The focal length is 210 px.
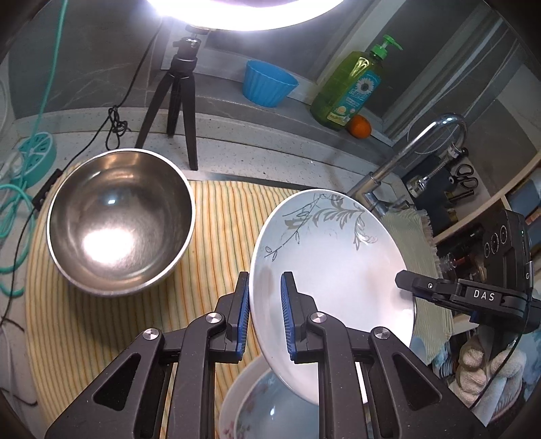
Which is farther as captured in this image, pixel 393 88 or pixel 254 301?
pixel 393 88

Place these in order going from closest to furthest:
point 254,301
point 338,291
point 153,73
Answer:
point 254,301, point 338,291, point 153,73

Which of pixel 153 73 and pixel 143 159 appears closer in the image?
pixel 143 159

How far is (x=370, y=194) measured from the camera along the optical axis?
399 mm

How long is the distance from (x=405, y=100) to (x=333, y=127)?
41.2 cm

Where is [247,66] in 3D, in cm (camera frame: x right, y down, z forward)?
(-3.6, -29.6, 30.7)

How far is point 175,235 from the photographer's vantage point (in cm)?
18.2

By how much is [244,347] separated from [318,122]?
482mm

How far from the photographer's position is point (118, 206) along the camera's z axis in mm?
175

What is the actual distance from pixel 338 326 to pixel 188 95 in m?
0.283

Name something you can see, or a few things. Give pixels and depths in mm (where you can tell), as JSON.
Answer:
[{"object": "steel bowl", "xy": [118, 220], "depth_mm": 175}, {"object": "soap bottle", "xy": [352, 88], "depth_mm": 342}, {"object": "white plate", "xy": [331, 263], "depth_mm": 179}, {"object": "flowered bowl", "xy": [271, 405]}, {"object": "orange", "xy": [360, 127], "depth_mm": 466}, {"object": "yellow striped cloth", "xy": [210, 236], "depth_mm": 244}]

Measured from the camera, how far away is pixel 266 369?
16.9 centimetres

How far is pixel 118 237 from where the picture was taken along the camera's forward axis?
0.555 ft

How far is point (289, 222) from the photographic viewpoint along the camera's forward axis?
159 mm

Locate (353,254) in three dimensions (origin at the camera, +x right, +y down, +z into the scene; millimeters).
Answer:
(86, 31, 194)

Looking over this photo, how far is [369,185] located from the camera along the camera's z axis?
15.26 inches

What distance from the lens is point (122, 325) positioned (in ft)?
0.497

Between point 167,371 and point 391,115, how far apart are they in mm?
866
